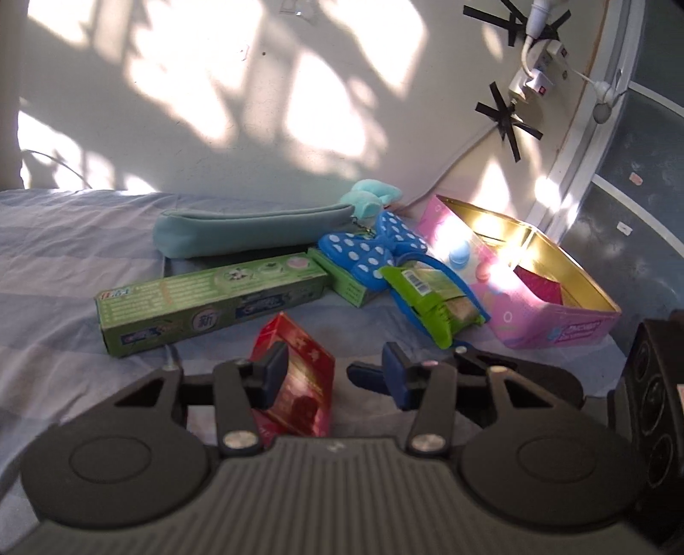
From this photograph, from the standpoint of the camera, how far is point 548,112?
21.01 inches

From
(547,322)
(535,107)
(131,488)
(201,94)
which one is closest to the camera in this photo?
(131,488)

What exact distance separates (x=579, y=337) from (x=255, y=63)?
0.600 m

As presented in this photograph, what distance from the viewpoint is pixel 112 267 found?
25.4cm

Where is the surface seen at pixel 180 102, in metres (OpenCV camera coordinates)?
(-0.203, -0.228, 0.343)

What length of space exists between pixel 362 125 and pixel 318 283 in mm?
290

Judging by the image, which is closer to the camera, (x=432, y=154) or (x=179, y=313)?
(x=179, y=313)

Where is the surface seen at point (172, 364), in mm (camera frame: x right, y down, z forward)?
(-115, 65, 200)

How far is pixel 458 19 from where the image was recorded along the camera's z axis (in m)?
0.364

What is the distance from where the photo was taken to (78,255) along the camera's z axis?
0.813 feet

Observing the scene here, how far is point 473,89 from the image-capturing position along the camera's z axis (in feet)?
1.500

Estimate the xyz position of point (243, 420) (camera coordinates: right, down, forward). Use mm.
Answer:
(-21, 35, 68)

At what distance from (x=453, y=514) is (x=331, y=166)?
0.491 meters

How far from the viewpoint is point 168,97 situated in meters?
0.332

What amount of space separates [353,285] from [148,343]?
0.193m

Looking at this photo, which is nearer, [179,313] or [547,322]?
[179,313]

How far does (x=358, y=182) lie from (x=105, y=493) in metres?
0.492

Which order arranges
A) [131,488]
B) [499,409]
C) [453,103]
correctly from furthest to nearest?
[453,103], [499,409], [131,488]

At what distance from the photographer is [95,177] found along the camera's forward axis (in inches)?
13.96

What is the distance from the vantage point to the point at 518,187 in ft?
2.130

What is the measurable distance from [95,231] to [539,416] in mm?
400

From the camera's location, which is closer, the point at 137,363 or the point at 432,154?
the point at 137,363

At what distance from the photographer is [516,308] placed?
0.322 metres
